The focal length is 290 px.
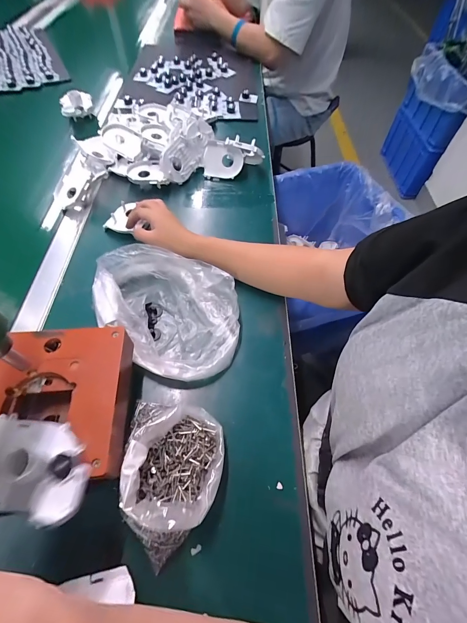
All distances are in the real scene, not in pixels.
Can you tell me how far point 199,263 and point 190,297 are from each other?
5.1 centimetres

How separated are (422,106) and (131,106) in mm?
1295

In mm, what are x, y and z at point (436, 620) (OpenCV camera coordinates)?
(111, 168, 159)

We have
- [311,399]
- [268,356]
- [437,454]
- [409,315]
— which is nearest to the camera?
[437,454]

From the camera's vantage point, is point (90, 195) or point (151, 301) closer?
point (151, 301)

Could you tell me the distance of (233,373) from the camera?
1.236 ft

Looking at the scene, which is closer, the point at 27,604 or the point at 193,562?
the point at 27,604

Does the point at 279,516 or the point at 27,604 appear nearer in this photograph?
the point at 27,604

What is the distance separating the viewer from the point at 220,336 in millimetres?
398

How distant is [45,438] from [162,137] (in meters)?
0.578

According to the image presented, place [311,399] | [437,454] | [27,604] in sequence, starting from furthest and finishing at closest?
1. [311,399]
2. [437,454]
3. [27,604]

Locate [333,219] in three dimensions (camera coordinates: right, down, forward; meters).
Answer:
(0.329, -0.302, 0.961)

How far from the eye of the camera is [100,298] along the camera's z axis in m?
0.396

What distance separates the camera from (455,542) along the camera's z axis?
0.172 m

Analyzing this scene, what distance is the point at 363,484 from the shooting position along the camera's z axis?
0.242m

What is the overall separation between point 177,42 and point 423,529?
1320 mm

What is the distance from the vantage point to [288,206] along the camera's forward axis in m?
0.922

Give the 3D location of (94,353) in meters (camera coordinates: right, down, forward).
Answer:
(-0.154, 0.046, 0.321)

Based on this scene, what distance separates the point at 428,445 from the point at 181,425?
9.32 inches

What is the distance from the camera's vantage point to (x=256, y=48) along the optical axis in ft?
2.900

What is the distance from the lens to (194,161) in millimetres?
593

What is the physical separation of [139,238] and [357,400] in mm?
381

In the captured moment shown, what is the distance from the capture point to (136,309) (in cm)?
39.8
